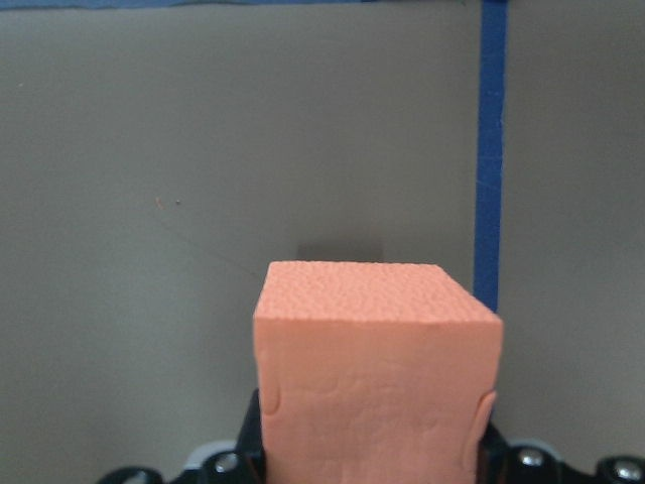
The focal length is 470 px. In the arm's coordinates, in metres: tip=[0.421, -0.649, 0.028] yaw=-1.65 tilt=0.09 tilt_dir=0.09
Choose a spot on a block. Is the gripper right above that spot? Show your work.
Block: at (377, 355)
Spot straight below the gripper: (359, 412)
Error right in the image ≈ 0.003 m
Error up in the image ≈ 0.031 m
Image right, in the arm's axes = (cos(yaw), sin(yaw)) = (cos(-1.65), sin(-1.65)) = (-0.079, -0.997)
Image up, in the arm's axes = (-sin(yaw), cos(yaw)) = (0.997, -0.079)
Move = error right * image right + error up * image up = 0.003 * (-0.079, -0.997) + 0.031 * (0.997, -0.079) = (0.031, -0.005) m
Goal = tip + move = (0.421, -0.649) + (0.031, -0.005) = (0.452, -0.654) m
Length of the move = sqrt(0.031^2 + (-0.005)^2) = 0.031 m
Lined up (within 0.02 m)? 0.031 >= 0.02, so no
